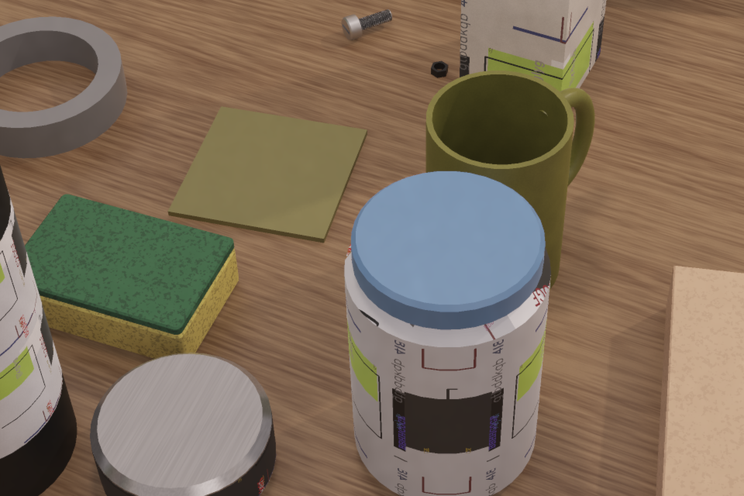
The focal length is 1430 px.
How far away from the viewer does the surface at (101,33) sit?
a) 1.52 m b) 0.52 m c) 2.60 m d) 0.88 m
d
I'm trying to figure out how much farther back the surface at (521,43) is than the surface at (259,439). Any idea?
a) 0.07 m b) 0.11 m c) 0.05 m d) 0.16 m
d
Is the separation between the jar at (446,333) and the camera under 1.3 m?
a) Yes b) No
a
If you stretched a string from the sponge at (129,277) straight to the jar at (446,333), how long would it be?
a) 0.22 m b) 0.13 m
a
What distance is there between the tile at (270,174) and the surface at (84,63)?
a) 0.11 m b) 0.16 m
b
